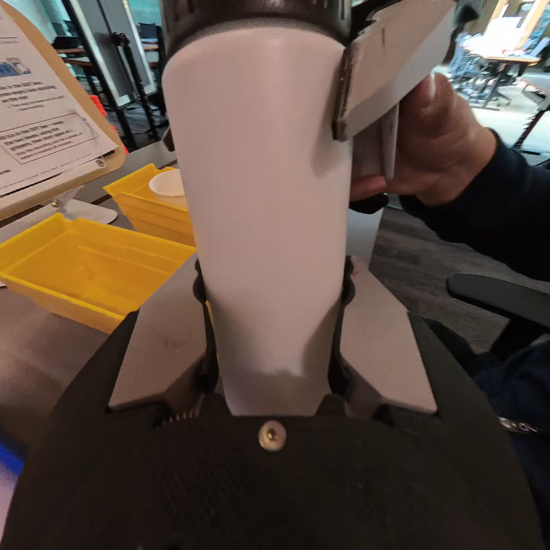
(1) Find the depth of pixel 282,326. Give it in centimetres.
Solution: 9.5 cm
(2) From where the camera is, is pixel 387,123 the more distant one compared to pixel 225,366? (Y/N)
Solution: N
(3) Could you estimate how far pixel 302,166 is from the camera? Give it in centimetres.
Solution: 7.1 cm
(4) Tell me the distance from the viewpoint to pixel 210,78. Give it in centimetres.
Solution: 6.1 cm
